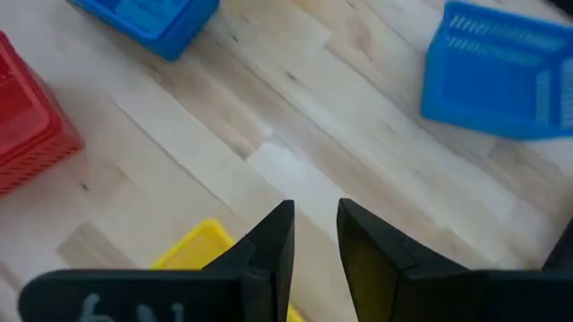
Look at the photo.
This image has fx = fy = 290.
Expressed in the hand's own frame, the displacement to the yellow basket at <208, 241> is 8.0 cm left, 9.7 cm down and 11.7 cm forward.
To be aimed dead at the blue basket at <498, 80>, I should move in my camera view up.
The horizontal offset in the image from the tool tip to the red basket at <40, 139> is 20.4 cm left.
For the fingertips to be even with the blue basket at <498, 80>, the arm must advance 24.7 cm.
